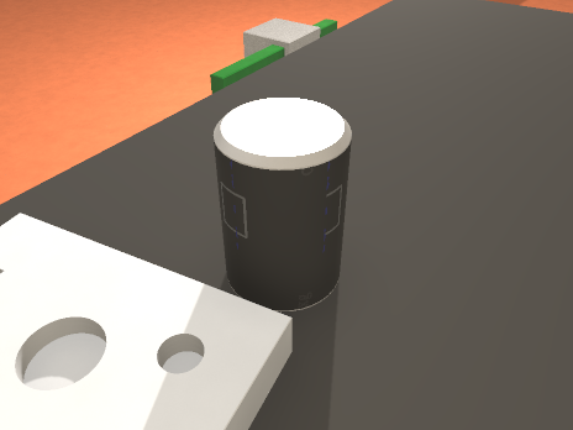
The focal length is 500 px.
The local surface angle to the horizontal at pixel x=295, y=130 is 0 deg.
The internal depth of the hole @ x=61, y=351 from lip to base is 1.4 cm.
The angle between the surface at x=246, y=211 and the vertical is 0 deg.
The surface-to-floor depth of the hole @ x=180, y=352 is 1.5 cm.
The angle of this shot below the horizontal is 38 deg.
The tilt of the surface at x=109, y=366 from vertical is 90 deg.
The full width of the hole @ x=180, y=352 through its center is 2.3 cm.
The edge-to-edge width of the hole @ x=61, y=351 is 4.3 cm.
